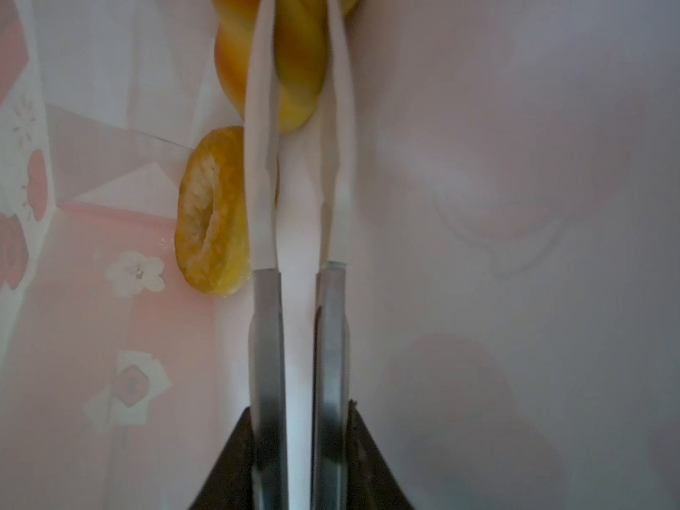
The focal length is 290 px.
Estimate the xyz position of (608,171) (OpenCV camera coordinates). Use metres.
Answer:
(0.074, -0.022, 0.092)

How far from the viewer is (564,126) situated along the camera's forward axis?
0.096 meters

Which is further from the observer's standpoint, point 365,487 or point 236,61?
point 236,61

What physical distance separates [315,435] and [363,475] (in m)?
0.020

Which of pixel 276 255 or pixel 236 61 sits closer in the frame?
pixel 276 255

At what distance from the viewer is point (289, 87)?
10.7 centimetres

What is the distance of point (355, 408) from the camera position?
0.087m

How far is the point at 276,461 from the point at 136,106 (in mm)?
199

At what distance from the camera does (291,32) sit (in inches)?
3.83

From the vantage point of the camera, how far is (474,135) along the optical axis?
10.8cm

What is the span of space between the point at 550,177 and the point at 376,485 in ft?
0.316

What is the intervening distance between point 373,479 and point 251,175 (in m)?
0.078

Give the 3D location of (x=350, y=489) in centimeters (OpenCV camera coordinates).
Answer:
(0.2, 5.5, 7.2)

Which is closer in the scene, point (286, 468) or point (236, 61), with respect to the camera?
point (286, 468)

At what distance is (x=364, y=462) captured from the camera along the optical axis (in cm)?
6.7

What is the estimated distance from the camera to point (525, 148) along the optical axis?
101 mm

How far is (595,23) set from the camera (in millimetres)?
92
